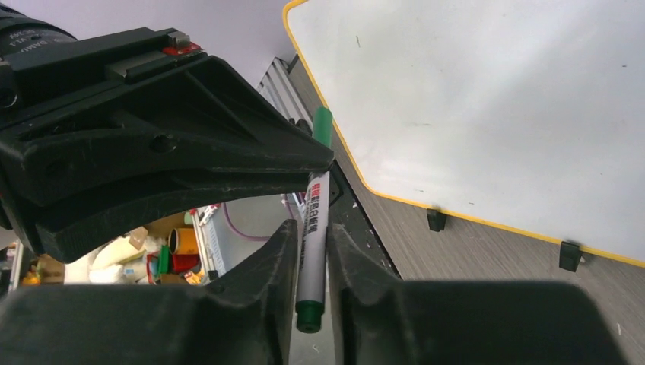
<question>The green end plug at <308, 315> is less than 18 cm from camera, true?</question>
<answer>yes</answer>
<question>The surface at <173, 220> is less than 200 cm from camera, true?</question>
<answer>no</answer>
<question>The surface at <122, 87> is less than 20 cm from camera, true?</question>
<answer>yes</answer>
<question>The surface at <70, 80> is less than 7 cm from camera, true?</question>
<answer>no</answer>
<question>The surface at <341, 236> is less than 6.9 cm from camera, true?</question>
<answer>no</answer>
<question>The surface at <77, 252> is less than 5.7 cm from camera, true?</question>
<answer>no</answer>
